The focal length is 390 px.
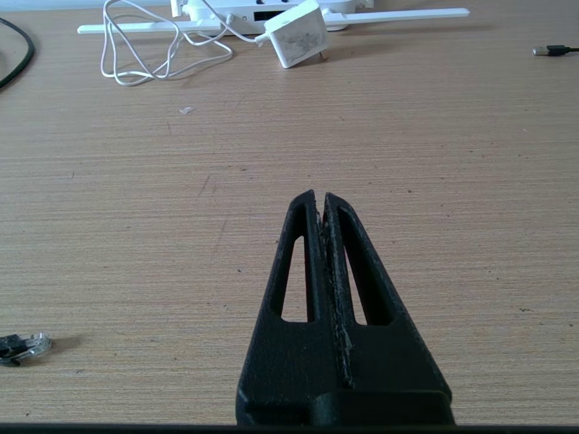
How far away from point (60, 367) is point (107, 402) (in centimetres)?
3.6

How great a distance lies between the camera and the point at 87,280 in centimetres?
24.4

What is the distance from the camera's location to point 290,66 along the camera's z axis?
1.414 ft

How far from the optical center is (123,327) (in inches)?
8.78

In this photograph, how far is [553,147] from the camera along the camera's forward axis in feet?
1.110

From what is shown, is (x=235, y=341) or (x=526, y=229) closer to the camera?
(x=235, y=341)

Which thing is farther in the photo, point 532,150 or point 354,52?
point 354,52

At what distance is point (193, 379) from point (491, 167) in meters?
0.276

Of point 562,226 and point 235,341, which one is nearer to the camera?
point 235,341

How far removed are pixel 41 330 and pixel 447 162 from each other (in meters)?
0.313

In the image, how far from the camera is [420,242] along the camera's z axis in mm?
269

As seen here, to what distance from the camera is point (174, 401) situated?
19.5cm

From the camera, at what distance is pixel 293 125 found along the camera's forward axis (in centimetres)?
36.0

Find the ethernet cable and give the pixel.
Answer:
(20, 347)

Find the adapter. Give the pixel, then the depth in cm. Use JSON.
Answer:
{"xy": [296, 33], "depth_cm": 42.1}

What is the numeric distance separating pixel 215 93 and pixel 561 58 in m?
0.385

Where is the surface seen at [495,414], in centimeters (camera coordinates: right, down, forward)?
(10.3, 9.9, 19.4)

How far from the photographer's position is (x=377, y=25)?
500mm

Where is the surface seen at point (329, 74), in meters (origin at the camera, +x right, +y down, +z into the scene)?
(0.042, -0.152, 0.422)
